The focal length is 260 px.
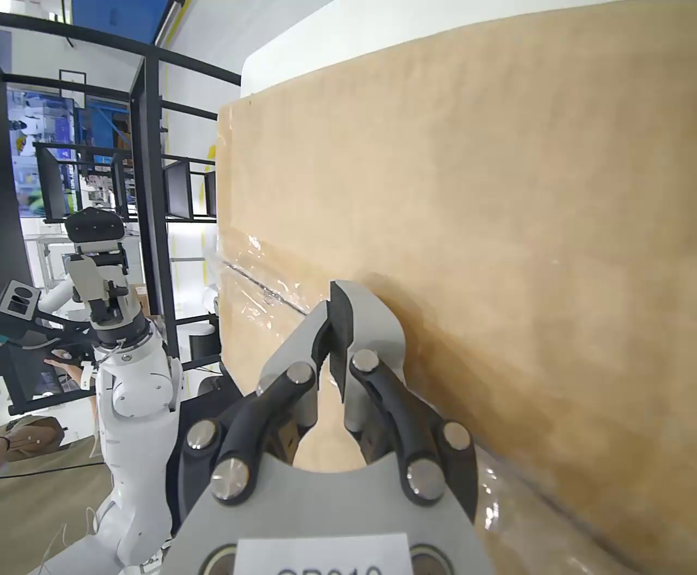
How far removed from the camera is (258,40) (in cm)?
152.1

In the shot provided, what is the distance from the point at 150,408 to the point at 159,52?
28.01 inches

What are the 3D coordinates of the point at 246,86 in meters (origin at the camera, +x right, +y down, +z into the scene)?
(-0.180, -0.402, 0.509)

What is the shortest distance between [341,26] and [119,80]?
4280mm

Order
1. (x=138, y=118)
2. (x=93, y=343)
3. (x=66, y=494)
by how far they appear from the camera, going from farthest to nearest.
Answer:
1. (x=138, y=118)
2. (x=66, y=494)
3. (x=93, y=343)

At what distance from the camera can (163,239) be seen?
646 mm

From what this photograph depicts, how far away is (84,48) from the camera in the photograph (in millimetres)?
2619

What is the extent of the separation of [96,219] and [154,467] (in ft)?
1.241

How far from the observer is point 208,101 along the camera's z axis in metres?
2.125

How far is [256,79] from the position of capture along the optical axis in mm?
475

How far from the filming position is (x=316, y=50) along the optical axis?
35.0 cm

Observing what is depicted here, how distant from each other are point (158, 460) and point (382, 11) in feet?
2.208

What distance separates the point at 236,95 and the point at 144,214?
1421mm

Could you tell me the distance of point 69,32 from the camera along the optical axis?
42.8 centimetres

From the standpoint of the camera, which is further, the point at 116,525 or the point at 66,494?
the point at 66,494

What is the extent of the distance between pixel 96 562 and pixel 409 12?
0.837 meters

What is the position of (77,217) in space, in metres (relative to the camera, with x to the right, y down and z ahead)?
(-0.293, -0.081, 0.289)

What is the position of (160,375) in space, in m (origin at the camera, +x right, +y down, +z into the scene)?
(-0.249, 0.124, 0.375)

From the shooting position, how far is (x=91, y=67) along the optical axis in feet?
8.897

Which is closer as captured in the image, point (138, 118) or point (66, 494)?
point (66, 494)

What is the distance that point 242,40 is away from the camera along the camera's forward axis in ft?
5.422

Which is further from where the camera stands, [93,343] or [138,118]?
[138,118]

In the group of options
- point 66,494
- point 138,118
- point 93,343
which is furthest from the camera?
point 138,118
